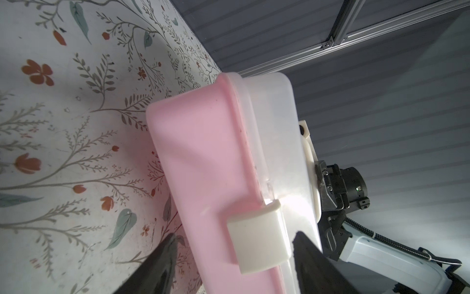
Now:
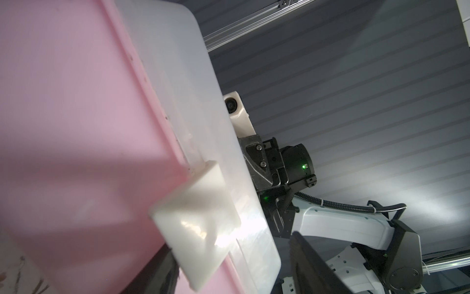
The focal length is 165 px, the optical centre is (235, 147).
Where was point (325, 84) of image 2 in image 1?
[362, 119]
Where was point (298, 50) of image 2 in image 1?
[336, 86]
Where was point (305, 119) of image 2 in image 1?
[339, 149]
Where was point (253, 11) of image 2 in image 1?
[297, 50]
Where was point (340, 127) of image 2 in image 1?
[376, 161]
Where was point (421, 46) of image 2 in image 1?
[468, 92]
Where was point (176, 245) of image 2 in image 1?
moved
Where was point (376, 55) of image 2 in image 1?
[417, 97]
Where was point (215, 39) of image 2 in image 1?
[259, 70]
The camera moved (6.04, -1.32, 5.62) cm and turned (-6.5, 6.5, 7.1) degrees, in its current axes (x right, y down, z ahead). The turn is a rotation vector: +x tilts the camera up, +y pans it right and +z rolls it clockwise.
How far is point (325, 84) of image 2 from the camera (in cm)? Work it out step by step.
In image 1: (362, 119)
Lens distortion: small
Without the rotation = (362, 119) rotated by (6.5, -6.5, -7.1) degrees = (333, 88)
Disparity in x = 333 − 325 = 8 px, too small to triangulate
Depth by eye ≈ 61.2 cm
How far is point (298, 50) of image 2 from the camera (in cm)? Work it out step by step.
In image 1: (336, 86)
Lens distortion: small, but non-square pixels can throw off triangulation
Depth by eye ≈ 61.2 cm
